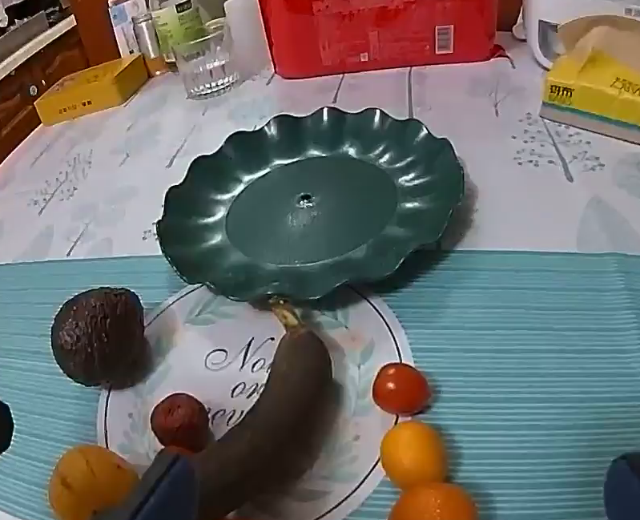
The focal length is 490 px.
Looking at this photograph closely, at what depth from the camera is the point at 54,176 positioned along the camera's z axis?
559 millimetres

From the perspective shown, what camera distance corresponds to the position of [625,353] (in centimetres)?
24.5

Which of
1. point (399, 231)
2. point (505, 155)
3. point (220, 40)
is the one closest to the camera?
point (399, 231)

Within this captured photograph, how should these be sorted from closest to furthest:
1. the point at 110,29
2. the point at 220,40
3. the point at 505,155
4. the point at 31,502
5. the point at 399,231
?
the point at 31,502, the point at 399,231, the point at 505,155, the point at 220,40, the point at 110,29

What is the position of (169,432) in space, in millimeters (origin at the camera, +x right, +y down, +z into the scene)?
(-83, 89, 242)

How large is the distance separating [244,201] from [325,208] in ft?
0.25

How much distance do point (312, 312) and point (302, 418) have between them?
94 millimetres

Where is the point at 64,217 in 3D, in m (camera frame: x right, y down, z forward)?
(-0.277, -0.051, 0.475)

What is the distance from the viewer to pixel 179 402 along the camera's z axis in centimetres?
25.3

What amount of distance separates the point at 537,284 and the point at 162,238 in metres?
0.27

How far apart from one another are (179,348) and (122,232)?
16.7 cm

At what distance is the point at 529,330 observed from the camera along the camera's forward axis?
27.2 centimetres

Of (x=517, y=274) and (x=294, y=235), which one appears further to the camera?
(x=294, y=235)

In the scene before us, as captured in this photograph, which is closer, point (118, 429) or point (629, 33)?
point (118, 429)

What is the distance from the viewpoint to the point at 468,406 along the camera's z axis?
0.24 metres

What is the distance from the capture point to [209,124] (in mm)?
553

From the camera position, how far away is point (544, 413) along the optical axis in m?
0.23

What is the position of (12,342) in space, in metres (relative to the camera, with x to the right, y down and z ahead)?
(-0.268, 0.061, 0.356)

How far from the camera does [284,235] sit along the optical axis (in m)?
0.37

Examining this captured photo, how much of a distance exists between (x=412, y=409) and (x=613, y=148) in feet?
1.09

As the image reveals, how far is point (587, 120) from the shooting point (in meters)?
0.42

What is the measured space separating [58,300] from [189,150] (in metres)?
0.22

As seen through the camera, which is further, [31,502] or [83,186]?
[83,186]
